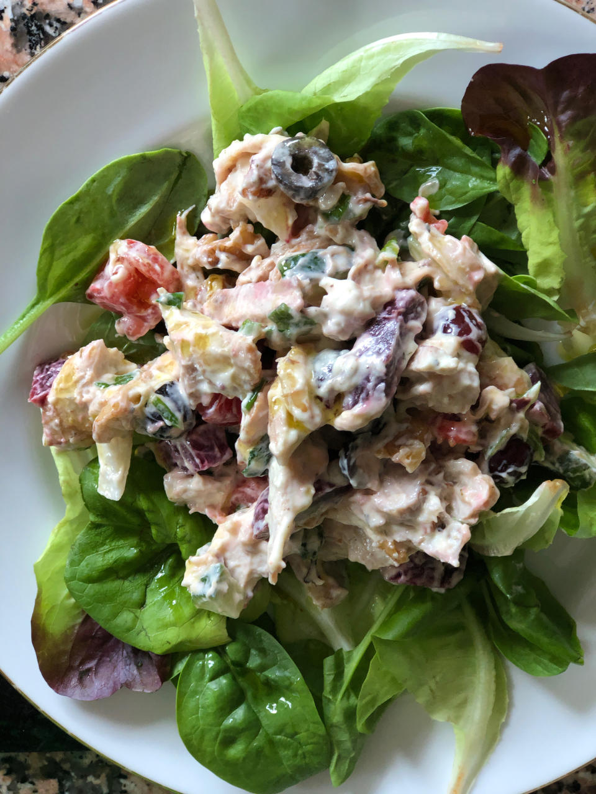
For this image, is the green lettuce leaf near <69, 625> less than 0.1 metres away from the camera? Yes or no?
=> no
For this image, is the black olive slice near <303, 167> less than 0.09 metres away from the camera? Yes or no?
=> no
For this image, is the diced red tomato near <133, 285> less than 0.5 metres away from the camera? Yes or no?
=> yes
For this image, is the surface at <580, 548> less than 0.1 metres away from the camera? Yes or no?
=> no
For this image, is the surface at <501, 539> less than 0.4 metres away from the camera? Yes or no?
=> yes
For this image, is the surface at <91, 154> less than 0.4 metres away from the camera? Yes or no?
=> yes
